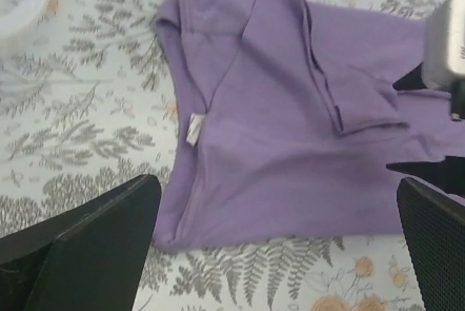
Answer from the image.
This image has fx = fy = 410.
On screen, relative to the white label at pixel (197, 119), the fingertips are lower.
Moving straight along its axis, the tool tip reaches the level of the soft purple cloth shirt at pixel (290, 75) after 0.226 m.
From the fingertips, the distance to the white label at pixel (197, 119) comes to 0.218 m.
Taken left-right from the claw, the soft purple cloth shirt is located 0.012 m to the right.
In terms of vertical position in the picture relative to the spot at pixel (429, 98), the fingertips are further down.
